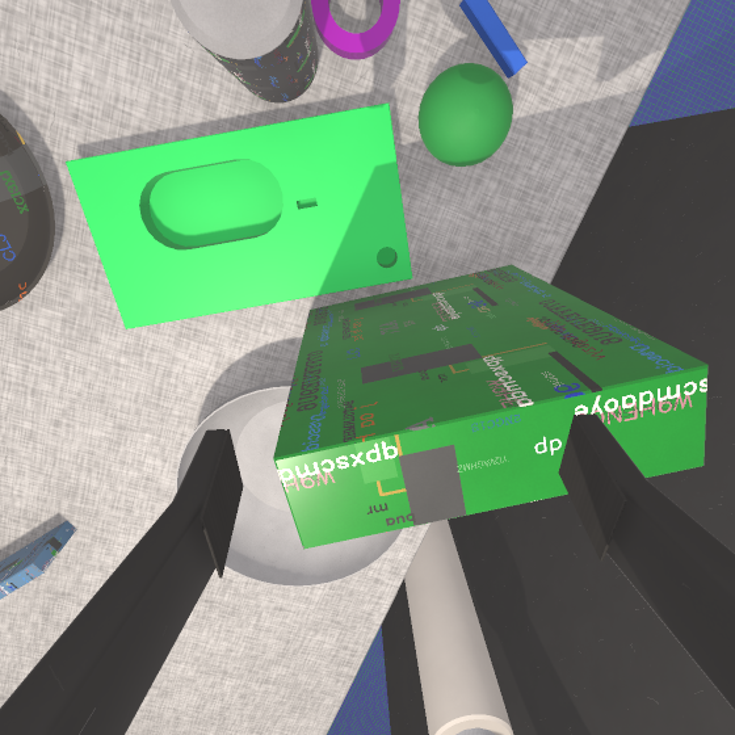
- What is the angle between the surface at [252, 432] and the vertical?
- 90 degrees
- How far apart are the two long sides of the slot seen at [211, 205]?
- 4.9 cm
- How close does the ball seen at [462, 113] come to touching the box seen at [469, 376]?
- 7.4 cm
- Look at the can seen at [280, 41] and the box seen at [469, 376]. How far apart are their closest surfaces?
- 13.6 cm
